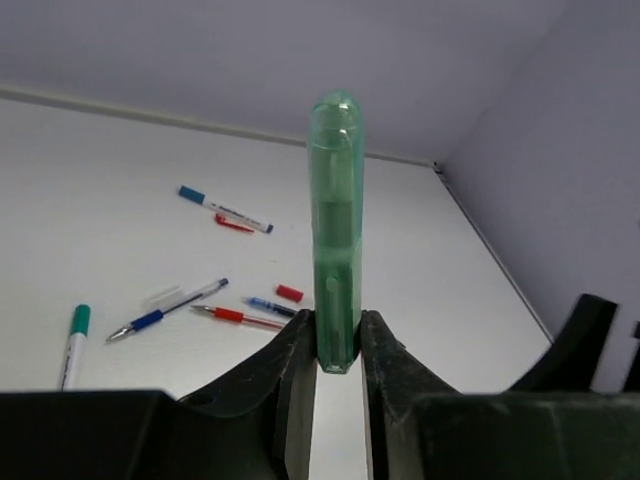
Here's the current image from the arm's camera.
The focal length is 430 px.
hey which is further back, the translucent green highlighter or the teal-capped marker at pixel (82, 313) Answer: The teal-capped marker, by depth.
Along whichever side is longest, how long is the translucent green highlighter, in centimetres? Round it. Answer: 8 cm end to end.
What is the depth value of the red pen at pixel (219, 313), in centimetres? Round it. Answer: I'd estimate 45 cm.
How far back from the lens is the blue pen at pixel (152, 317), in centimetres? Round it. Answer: 40 cm, roughly.
